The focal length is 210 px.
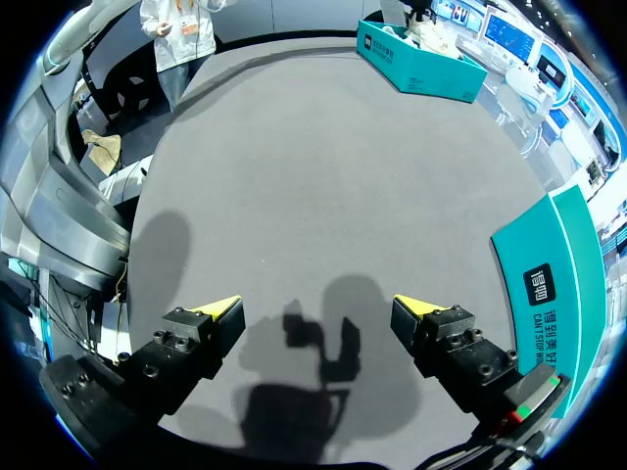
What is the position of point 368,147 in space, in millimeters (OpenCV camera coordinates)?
(88, -135, 333)

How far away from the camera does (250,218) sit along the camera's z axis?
0.907ft

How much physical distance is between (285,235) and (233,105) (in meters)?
0.36

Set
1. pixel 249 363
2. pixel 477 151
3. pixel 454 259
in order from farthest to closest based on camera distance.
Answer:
pixel 477 151, pixel 454 259, pixel 249 363

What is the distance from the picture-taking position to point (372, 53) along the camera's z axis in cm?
47.4

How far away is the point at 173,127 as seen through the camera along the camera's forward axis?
384mm

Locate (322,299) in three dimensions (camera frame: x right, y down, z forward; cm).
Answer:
(0.6, 8.6, 23.2)

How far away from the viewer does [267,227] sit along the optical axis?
27.1 centimetres

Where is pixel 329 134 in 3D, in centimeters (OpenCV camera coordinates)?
(2.1, -16.2, 34.6)

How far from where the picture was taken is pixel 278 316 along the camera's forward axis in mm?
223

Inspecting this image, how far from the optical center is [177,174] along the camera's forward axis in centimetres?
31.6

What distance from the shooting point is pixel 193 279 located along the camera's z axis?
0.782 ft

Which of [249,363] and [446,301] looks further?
[446,301]

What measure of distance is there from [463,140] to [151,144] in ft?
4.85

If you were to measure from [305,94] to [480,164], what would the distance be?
42.1 centimetres

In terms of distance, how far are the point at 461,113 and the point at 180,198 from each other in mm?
697

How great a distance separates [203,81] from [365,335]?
2.630 feet

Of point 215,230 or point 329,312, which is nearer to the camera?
point 329,312

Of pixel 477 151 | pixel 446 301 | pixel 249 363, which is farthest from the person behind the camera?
pixel 477 151

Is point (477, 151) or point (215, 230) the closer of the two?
point (215, 230)

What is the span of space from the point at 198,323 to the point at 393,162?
33.9 centimetres

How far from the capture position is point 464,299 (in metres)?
0.22

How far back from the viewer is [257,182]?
11.88 inches
